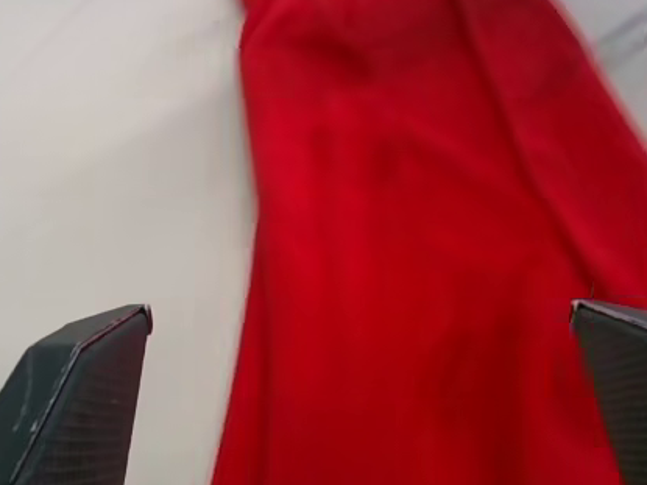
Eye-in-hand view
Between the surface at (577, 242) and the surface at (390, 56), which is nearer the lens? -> the surface at (577, 242)
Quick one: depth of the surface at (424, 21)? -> 13.8 inches
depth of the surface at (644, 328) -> 3.2 inches
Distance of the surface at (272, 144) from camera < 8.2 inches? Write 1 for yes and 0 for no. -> 0
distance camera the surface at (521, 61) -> 12.7 inches
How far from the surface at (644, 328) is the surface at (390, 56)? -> 10.5 inches
